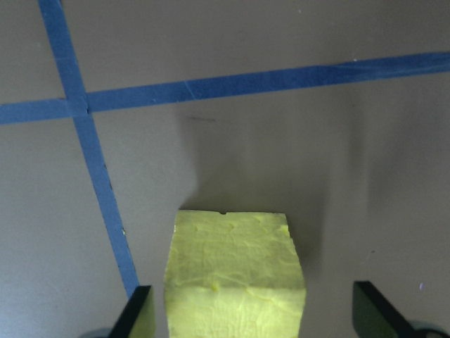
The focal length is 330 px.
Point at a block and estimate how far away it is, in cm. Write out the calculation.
Location: (235, 282)
Edge pixels: (165, 274), (301, 274)
Size in the image = 301 - 165 = 136 px
Real size ~ 5.9 cm
Depth = focal length * real size / size in the image = 330 * 5.9 / 136 = 14.3 cm
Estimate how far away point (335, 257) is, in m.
0.20
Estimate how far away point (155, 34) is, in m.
0.15
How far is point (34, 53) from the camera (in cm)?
15.3
